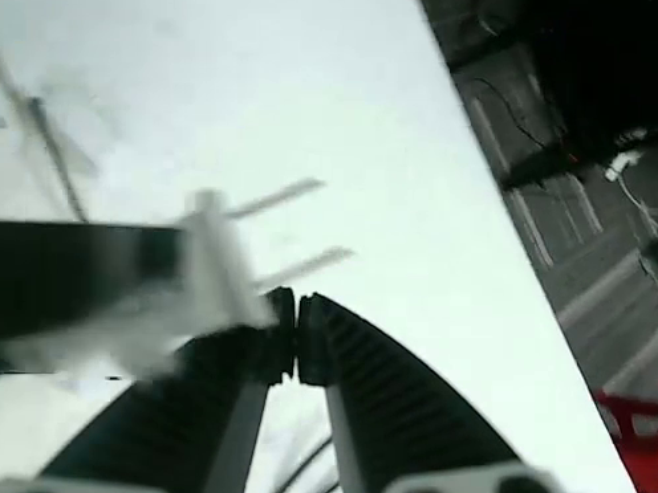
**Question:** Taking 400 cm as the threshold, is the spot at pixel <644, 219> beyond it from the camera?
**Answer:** no

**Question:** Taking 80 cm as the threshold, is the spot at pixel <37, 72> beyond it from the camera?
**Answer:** no

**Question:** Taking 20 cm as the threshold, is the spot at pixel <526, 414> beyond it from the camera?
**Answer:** yes

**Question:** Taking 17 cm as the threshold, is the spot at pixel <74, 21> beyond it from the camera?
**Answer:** yes

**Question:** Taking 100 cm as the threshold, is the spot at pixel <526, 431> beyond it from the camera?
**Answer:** no

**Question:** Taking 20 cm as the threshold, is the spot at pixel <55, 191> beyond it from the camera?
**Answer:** yes

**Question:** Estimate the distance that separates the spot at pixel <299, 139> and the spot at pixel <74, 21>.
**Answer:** 15.9 cm

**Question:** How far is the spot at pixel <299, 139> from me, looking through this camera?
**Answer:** 42.3 cm

